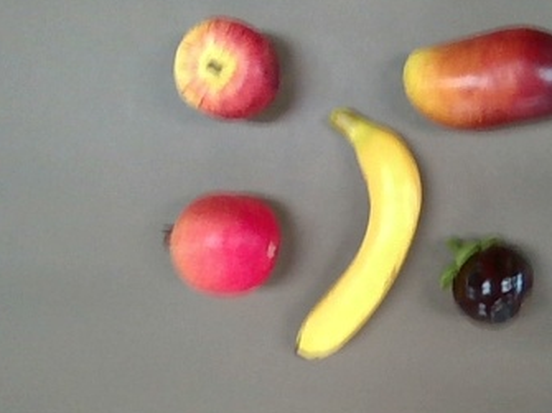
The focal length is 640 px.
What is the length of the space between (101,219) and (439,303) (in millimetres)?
285

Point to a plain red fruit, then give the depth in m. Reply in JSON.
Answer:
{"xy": [224, 244], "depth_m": 0.456}

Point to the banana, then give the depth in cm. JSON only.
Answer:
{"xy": [366, 241], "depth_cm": 46.2}

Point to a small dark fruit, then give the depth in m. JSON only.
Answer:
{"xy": [490, 278], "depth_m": 0.424}

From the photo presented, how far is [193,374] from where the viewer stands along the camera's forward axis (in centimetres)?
54.6

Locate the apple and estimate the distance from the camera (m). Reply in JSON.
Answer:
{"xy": [224, 69], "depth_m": 0.444}

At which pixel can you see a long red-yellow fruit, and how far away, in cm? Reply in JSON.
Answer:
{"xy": [495, 76], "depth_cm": 40.4}

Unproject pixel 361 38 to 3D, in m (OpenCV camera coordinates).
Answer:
(0.064, -0.124, 0.479)

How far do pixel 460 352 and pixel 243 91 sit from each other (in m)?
0.258

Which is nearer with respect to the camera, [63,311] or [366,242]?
[366,242]

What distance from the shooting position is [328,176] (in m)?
0.498

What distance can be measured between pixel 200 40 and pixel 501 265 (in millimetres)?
256

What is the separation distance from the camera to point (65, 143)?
55.1cm

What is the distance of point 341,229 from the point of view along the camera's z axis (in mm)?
499

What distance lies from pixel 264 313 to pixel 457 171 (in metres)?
0.192

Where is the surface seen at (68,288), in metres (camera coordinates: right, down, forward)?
(-0.175, 0.071, 0.566)

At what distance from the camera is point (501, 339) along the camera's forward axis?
475mm

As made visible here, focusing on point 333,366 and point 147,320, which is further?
point 147,320

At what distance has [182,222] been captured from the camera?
0.471 metres

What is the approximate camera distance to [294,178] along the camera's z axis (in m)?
0.505

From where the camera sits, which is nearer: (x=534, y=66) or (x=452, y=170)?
(x=534, y=66)

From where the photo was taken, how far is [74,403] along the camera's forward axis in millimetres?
580
